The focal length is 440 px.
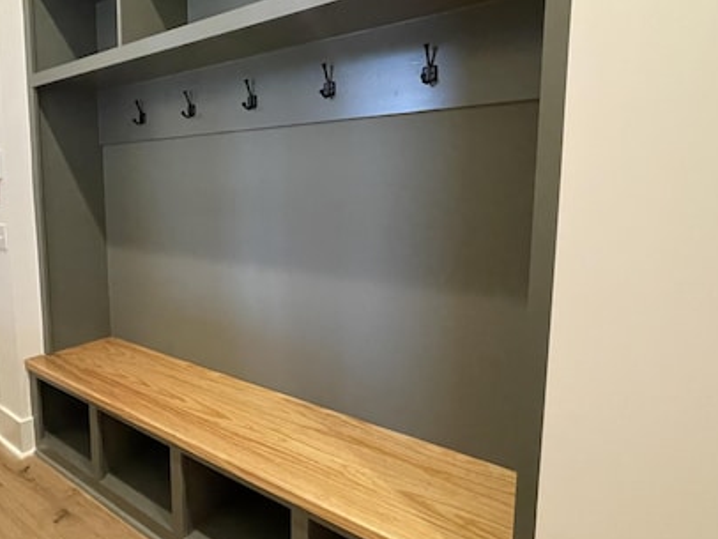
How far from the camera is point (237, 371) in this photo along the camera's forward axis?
1.79 meters

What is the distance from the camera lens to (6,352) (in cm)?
187

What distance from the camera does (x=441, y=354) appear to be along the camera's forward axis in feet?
4.61

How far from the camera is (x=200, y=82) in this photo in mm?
1652

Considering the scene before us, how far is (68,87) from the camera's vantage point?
179 centimetres

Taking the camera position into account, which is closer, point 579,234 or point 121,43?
point 579,234

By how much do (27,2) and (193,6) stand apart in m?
0.78

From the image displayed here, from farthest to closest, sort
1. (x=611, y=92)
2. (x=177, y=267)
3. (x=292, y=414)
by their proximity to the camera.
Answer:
(x=177, y=267)
(x=292, y=414)
(x=611, y=92)

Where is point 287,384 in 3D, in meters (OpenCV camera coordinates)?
(-0.29, 0.43, 1.69)

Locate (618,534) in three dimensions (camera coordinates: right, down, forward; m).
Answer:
(0.39, 0.41, 0.80)

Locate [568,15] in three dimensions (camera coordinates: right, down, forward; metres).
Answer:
(0.33, -0.42, 0.76)

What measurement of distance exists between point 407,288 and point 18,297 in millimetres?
1717

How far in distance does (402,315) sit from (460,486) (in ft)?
1.58

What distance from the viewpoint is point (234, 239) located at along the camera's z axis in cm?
171

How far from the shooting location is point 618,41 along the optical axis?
0.70 m

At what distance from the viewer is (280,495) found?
1.16 metres

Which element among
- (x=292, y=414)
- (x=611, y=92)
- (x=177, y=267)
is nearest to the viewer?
(x=611, y=92)

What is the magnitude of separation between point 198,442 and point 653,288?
3.93 ft

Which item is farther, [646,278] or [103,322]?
[103,322]

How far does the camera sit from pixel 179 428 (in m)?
1.38

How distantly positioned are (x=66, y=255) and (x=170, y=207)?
23.9 inches

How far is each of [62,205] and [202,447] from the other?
1376mm

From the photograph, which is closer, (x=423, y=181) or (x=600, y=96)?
(x=600, y=96)
